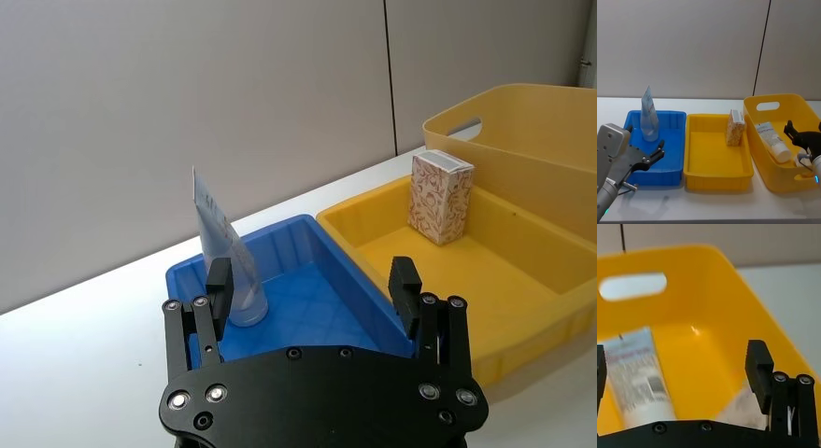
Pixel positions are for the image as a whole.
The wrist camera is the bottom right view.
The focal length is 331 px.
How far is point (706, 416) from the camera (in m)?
0.329
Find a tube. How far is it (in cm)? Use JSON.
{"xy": [641, 380], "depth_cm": 33.2}
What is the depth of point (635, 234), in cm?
48.3
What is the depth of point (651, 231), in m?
0.481
